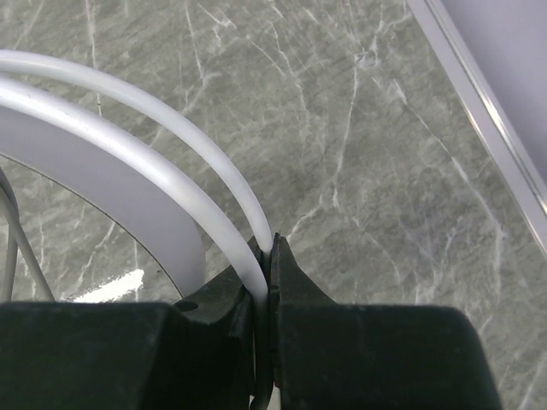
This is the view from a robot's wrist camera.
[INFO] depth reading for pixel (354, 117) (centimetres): 37.6
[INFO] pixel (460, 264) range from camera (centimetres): 35.8
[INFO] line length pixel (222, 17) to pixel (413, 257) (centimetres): 34.6
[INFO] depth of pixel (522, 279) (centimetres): 35.7
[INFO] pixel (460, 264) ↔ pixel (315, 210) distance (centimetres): 16.5
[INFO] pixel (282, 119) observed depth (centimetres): 37.4
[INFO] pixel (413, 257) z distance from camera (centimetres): 35.8
